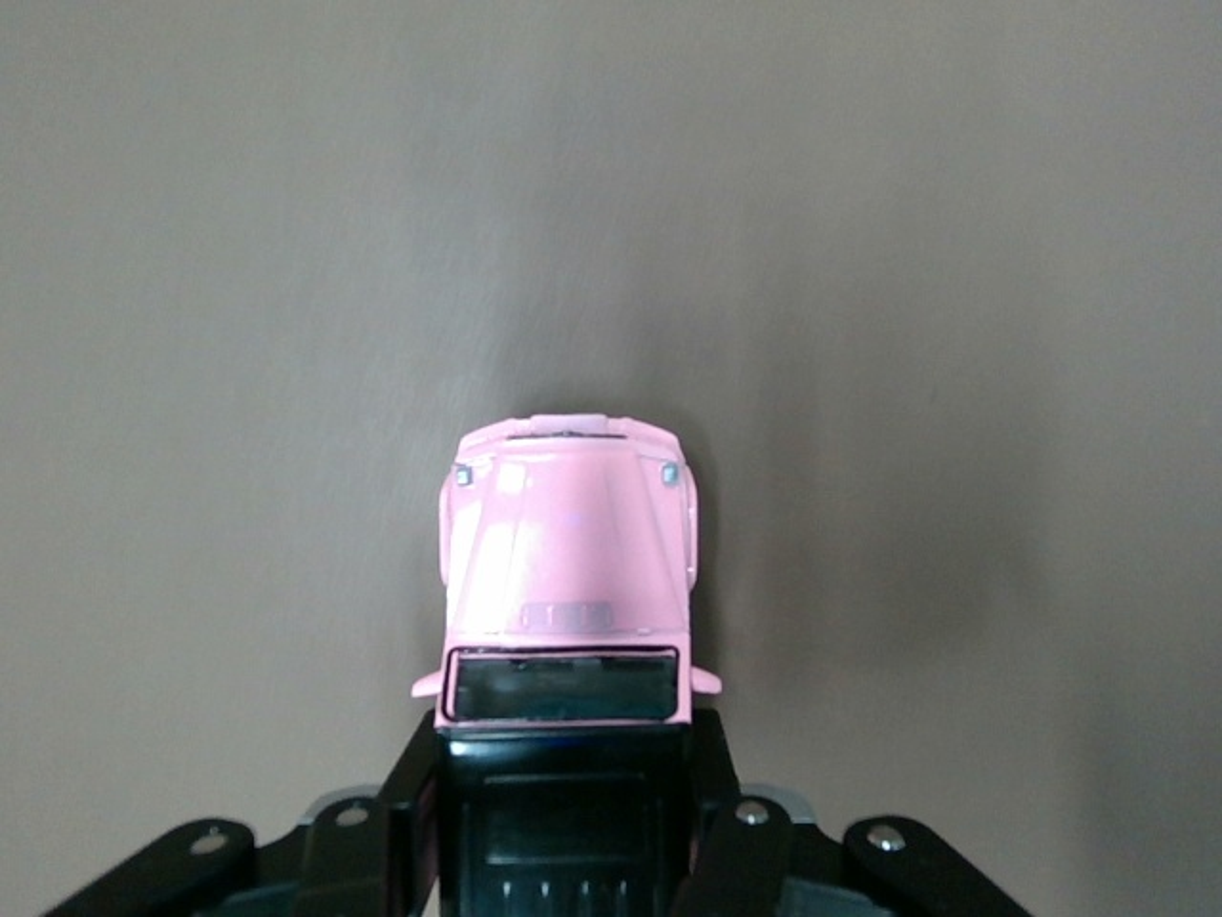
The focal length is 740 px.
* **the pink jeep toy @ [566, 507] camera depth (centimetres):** 13
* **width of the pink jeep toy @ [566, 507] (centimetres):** 5
